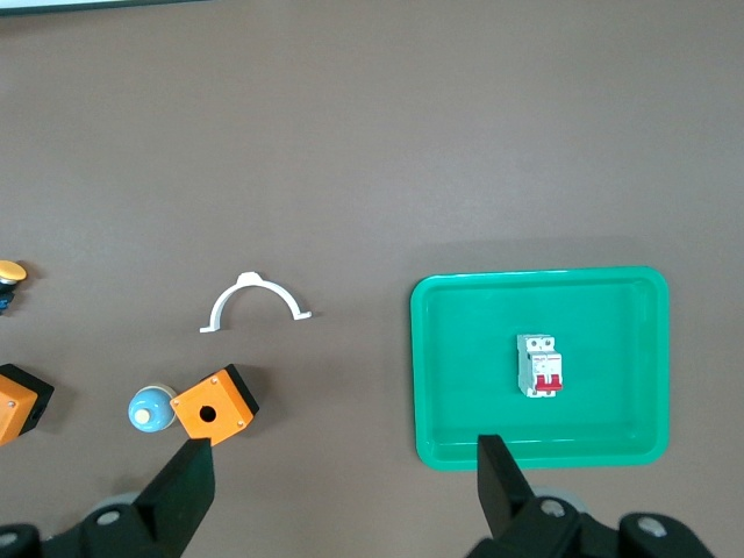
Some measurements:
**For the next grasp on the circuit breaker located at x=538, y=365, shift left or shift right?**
Right.

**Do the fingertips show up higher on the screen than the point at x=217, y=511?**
Yes.

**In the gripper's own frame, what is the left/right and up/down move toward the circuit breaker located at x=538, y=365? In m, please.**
0.213 metres to the right, 0.087 metres down.

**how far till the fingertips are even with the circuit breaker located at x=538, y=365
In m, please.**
0.371 metres.

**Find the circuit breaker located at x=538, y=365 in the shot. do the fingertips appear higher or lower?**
Lower.

